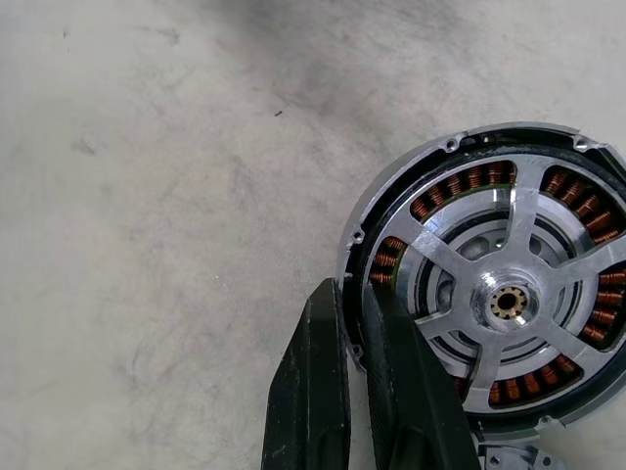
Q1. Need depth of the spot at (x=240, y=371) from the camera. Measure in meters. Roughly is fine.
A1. ~0.13 m

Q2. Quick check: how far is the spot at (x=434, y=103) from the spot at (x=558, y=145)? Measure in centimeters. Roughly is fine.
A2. ~8 cm

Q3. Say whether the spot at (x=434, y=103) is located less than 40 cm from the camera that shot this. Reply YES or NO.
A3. YES

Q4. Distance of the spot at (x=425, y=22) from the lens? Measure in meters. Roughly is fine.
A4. ~0.17 m

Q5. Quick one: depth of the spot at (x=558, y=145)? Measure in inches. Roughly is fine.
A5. ~3 in

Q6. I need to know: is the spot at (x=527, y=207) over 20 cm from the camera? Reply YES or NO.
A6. NO

